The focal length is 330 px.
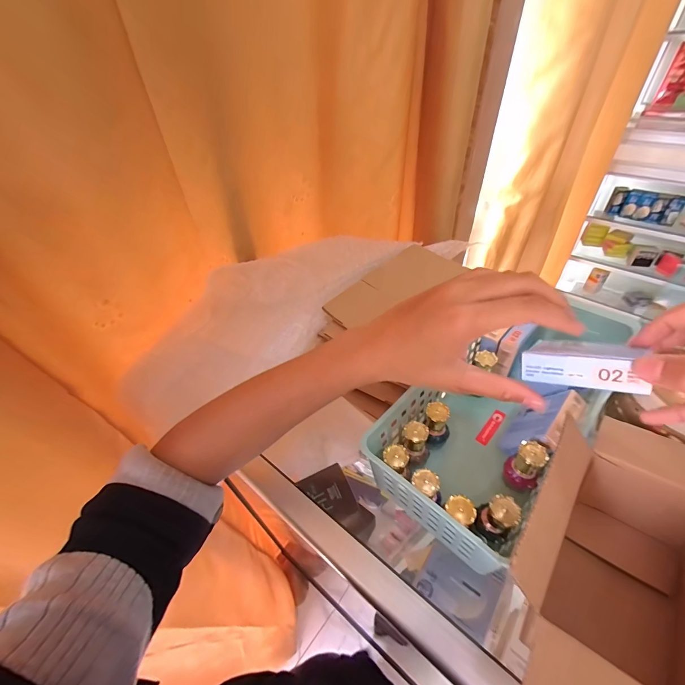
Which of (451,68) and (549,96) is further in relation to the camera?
(549,96)

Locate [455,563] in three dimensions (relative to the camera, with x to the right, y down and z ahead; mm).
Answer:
(130, 254, 380)

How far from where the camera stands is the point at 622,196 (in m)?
1.30

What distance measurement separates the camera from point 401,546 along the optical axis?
66.7 cm

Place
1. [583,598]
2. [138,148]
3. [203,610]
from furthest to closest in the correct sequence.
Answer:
[203,610]
[138,148]
[583,598]

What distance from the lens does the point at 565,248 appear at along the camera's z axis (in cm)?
125.9

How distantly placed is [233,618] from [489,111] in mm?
1150

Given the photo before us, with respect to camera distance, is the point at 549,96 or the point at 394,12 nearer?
the point at 394,12

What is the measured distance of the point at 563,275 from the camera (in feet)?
6.04

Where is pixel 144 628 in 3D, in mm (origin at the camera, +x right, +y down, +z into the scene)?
(-126, 182, 211)

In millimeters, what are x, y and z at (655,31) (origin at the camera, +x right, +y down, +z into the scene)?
(788, -782, 834)

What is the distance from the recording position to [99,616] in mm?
186

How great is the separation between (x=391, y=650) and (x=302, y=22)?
57.82 inches

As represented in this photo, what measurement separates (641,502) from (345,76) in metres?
0.57

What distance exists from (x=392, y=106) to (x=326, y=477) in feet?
1.76

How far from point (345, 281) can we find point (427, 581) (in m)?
0.39

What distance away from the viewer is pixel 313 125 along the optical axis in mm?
485

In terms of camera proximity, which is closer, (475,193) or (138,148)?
(138,148)

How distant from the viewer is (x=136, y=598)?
0.686ft

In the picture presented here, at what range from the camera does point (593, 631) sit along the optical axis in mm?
261

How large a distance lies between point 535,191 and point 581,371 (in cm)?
83.0

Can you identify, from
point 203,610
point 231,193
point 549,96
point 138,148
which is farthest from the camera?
point 549,96

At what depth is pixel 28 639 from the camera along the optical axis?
0.17 m
